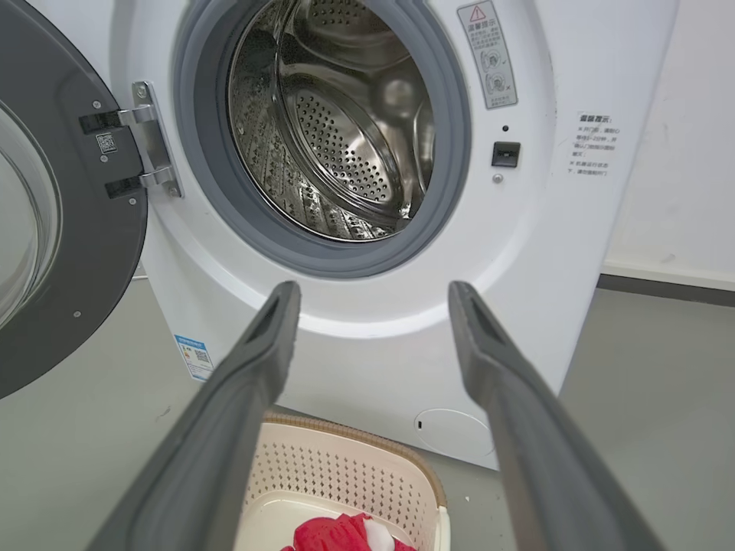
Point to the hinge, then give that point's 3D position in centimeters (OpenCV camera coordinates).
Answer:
(144, 150), at (-27.6, -15.4, 46.0)

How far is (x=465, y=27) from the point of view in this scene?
0.302 meters

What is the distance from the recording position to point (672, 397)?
2.254ft

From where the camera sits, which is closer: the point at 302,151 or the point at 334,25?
the point at 334,25

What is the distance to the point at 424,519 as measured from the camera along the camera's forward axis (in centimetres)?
44.4

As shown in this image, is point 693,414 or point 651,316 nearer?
point 693,414

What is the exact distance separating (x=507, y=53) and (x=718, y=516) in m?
0.687

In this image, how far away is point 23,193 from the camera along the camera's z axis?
0.374 meters

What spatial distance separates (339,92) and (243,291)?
44.3cm

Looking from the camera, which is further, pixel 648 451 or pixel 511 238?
pixel 648 451

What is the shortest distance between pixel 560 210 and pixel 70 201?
50.3 centimetres

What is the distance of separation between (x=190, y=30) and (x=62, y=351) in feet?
1.333

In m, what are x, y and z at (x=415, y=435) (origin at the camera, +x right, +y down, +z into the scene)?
(0.072, 0.245, 0.581)

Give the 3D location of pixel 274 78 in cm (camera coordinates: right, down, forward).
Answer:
(-18.3, -38.6, 73.3)

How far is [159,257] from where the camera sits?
56.9 cm

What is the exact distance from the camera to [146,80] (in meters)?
0.436

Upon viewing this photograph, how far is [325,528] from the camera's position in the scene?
0.482m

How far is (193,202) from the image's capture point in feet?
1.677
